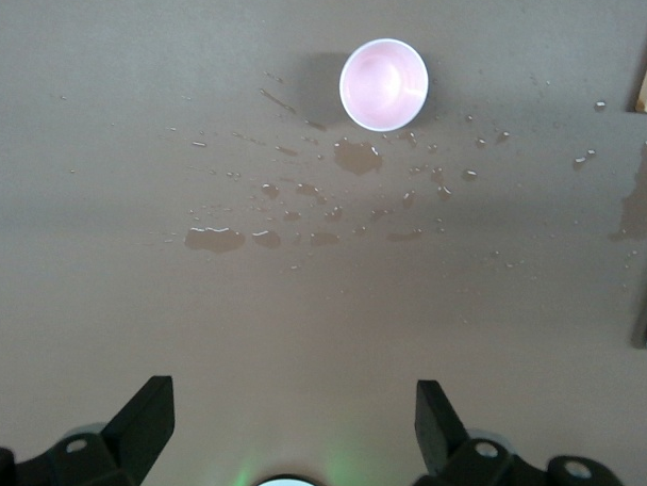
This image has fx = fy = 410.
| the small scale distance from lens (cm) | no small scale visible |
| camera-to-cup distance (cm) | 43.5 |
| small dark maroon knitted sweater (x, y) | not found |
